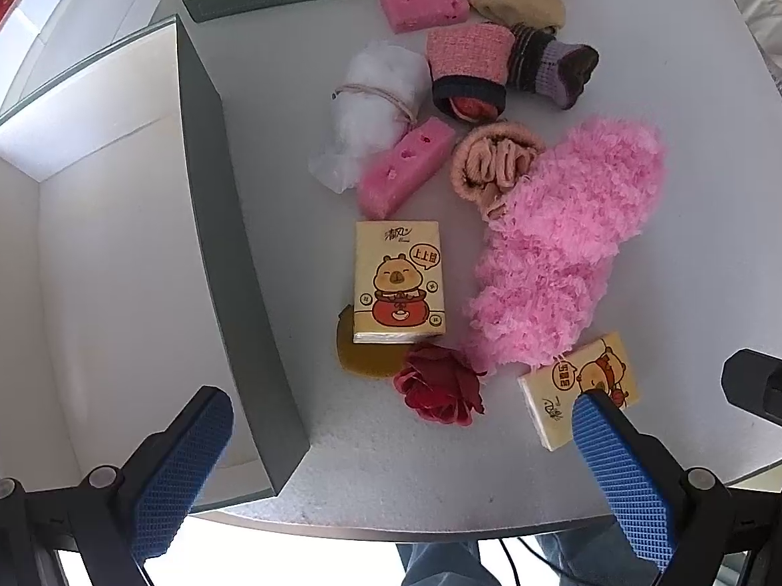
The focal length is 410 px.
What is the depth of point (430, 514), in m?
0.252
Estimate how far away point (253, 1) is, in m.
0.330
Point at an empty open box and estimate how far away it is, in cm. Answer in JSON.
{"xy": [84, 284], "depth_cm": 26.7}
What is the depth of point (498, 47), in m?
0.258
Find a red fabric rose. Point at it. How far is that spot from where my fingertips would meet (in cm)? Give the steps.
Where the fingertips would meet: at (398, 379), depth ≈ 13.1 cm
Red fabric rose: at (442, 384), depth ≈ 23.4 cm
Ahead = object depth − fingertip depth = 23.4 − 13.1 = 10.3 cm
Right of the fingertips ≈ 2.6 cm
Down from the fingertips ≈ 3.1 cm
Total distance = √(ahead² + right² + down²) = √(10.3² + 2.6² + 3.1²) = 11.1 cm
